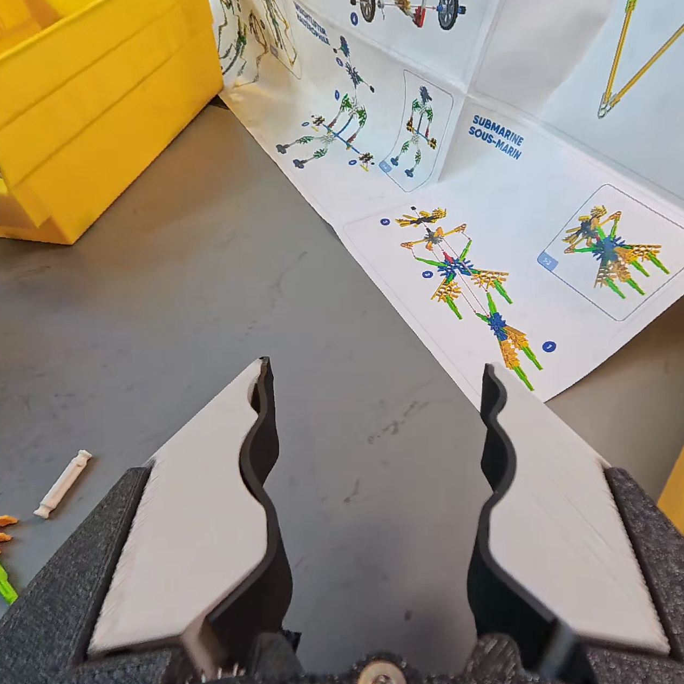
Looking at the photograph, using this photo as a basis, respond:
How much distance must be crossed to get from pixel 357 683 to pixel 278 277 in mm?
264

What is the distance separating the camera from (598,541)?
0.066 m

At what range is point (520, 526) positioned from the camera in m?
0.071

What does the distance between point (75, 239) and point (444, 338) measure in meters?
0.272

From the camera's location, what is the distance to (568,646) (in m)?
0.052

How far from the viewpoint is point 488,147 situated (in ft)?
0.988

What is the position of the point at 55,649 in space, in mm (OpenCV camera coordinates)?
(-39, 42, 57)

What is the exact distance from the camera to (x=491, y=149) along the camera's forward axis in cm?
30.0

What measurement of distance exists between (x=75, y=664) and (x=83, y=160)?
0.358 m

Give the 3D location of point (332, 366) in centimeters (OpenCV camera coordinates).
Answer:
(-0.3, 1.6, 23.9)

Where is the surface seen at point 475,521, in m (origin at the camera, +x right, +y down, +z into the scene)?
(0.058, 0.077, 0.170)

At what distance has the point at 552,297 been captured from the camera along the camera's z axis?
238 mm

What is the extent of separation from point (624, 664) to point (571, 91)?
291mm

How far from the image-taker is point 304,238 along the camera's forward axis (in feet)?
1.053

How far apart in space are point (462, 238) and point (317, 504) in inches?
7.79

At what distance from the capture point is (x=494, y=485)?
0.100 m

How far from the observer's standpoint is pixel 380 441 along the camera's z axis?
204 millimetres
